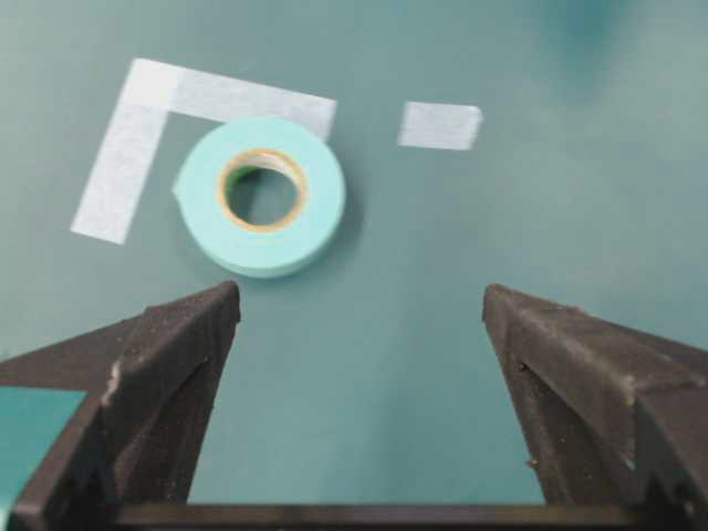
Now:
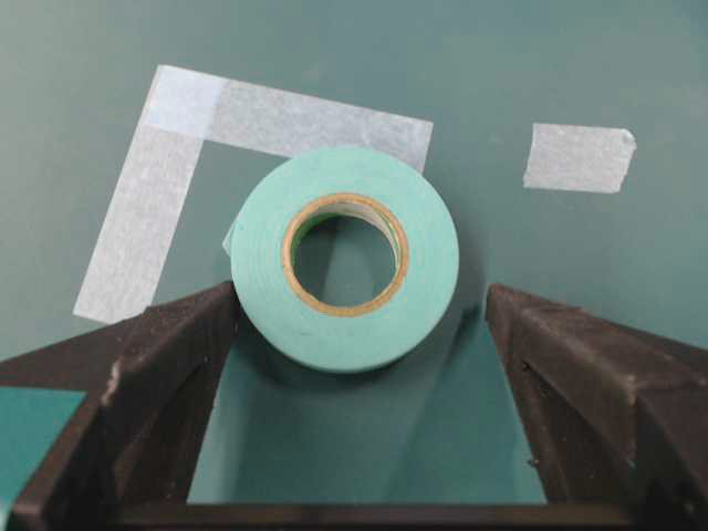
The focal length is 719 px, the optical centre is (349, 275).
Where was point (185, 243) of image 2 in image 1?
[152, 183]
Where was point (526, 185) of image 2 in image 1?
[399, 144]
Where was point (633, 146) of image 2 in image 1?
[482, 117]
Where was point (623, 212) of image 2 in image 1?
[470, 165]
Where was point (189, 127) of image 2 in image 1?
[157, 102]
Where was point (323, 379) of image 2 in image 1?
[249, 279]
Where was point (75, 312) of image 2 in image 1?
[72, 229]
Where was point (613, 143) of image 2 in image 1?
[467, 115]
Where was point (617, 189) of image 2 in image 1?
[469, 147]
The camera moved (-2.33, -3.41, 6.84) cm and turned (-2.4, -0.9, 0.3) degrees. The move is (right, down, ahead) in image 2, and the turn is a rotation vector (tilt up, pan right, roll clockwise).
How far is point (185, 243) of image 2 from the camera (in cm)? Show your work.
In image 1: (152, 183)
Lens distortion: small
Corrected for the turn = (152, 183) rotated by (2.4, 0.9, -0.3) degrees = (162, 154)
Shift in y = 154 − 243 = -89 px
Pixels from centre = 154 − 275 = -121 px
Depth = (focal length × move down − pixels from centre × move ahead) / shift = (719 × (-3.41) − (-121) × 6.84) / (-89) = (-2451.79 − (-827.64)) / (-89) = -1624.15 / (-89) = 18.2 cm
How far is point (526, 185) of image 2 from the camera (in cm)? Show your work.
In image 1: (399, 144)
Lens distortion: small
Corrected for the turn = (399, 144) rotated by (2.4, 0.9, -0.3) degrees = (410, 112)
Shift in x = 410 − 526 = -116 px
Pixels from centre = 410 − 349 = 61 px
Depth = (focal length × move right − pixels from centre × move ahead) / shift = (719 × (-2.33) − 61 × 6.84) / (-116) = (-1675.27 − 417.24) / (-116) = -2092.51 / (-116) = 18.0 cm
